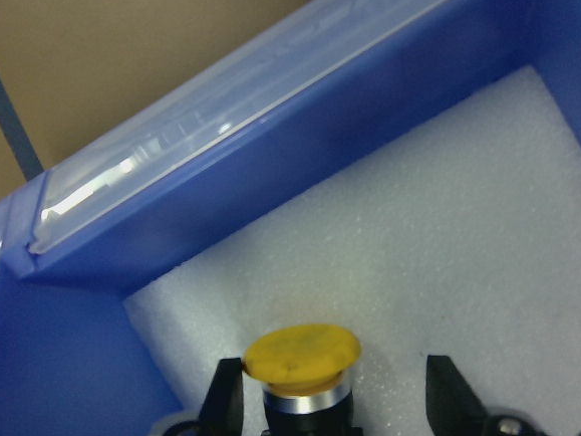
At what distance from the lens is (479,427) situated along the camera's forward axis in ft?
0.37

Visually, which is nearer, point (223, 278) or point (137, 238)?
point (137, 238)

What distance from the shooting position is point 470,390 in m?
0.13

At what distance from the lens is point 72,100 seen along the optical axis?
0.20 metres

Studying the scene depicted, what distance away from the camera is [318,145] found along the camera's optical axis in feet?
0.52

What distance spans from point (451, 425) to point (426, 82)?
106 mm

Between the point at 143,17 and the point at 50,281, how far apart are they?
0.372 feet

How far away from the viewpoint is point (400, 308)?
17.6 centimetres

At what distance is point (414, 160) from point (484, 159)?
0.03 meters

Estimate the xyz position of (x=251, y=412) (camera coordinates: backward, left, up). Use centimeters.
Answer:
(-17.9, 1.5, -7.4)

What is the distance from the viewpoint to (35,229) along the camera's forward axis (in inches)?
5.74

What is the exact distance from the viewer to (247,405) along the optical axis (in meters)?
0.18

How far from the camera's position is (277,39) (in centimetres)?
14.5

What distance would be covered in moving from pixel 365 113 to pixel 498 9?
0.05 meters

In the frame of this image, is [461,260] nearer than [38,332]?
No

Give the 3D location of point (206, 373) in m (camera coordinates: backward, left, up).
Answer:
(-0.185, 0.033, -0.061)

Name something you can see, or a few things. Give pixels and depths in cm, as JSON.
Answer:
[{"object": "yellow button", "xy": [302, 357], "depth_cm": 15.5}]

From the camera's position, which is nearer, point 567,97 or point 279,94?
point 279,94
